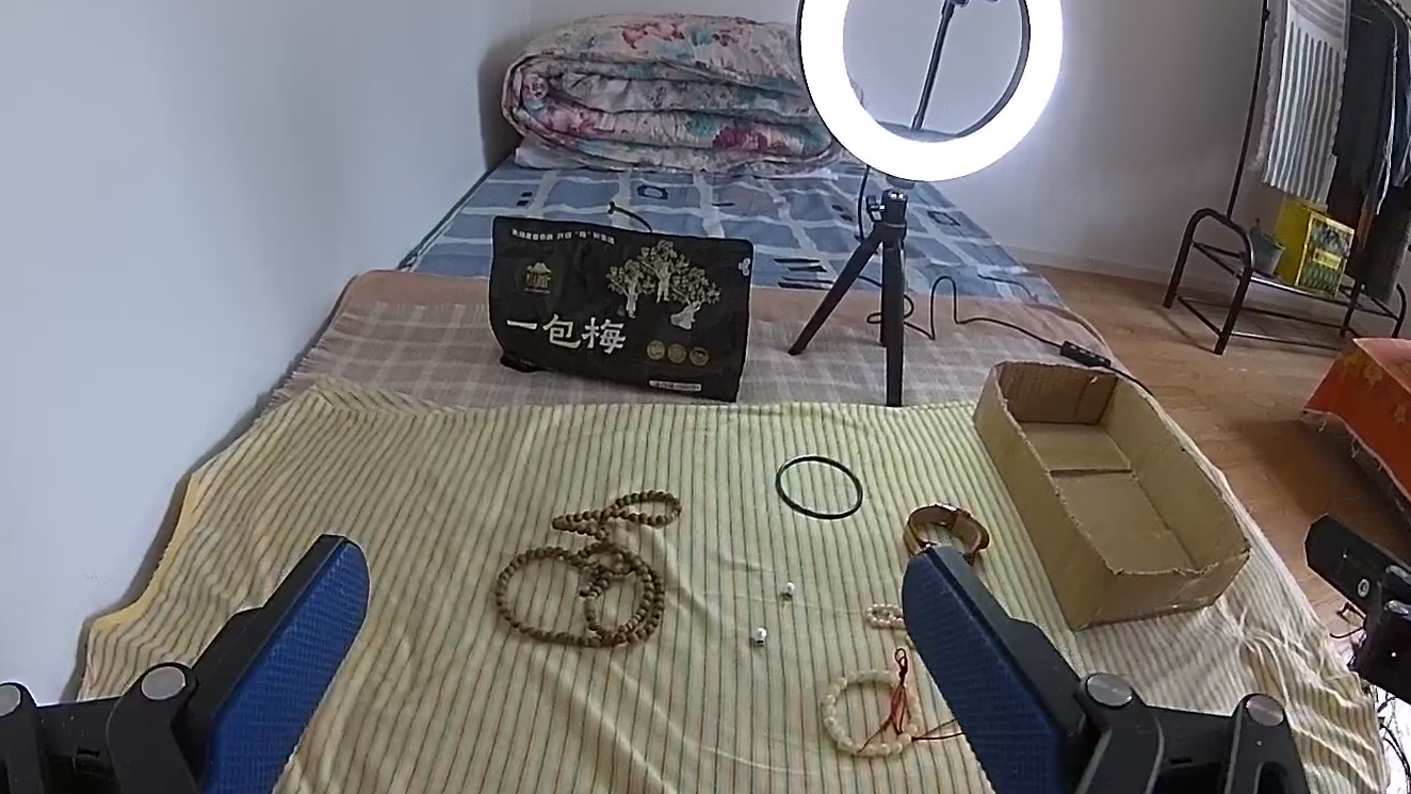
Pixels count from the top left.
Prompt: What length does the black snack bag at pixel x=652, y=310 have? Use a full sentence.
Response: From one end to the other, the black snack bag at pixel x=652, y=310 is roughly 23.6 centimetres.

Prompt: will need to grip the black snack bag at pixel x=652, y=310, how wide is it
Use a full sentence.
Response: The width across the black snack bag at pixel x=652, y=310 works out to 13.6 centimetres.

Prompt: which of the black snack bag at pixel x=652, y=310 and the cloth at pixel x=611, y=88 does the camera see from farther away
Use a full sentence.
Response: Of the pair the black snack bag at pixel x=652, y=310 and the cloth at pixel x=611, y=88, the one farther out is the cloth.

